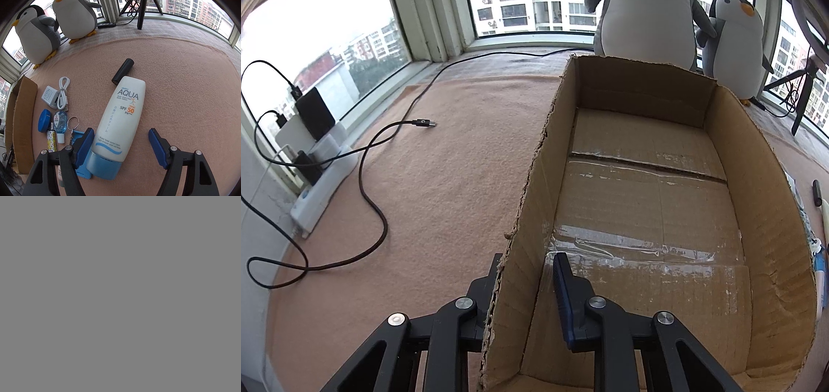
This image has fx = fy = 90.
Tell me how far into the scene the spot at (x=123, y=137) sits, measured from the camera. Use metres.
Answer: 0.098 m
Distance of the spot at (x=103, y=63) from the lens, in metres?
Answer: 0.174 m
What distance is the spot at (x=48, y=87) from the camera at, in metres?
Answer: 0.152 m
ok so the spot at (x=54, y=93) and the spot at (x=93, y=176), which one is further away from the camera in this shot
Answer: The spot at (x=54, y=93)
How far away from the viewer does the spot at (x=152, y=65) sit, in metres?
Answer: 0.156 m
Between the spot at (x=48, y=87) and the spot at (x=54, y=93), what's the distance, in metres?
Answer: 0.031 m
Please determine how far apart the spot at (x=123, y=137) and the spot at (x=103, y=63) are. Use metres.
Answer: 0.148 m
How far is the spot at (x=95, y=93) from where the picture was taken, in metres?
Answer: 0.153 m
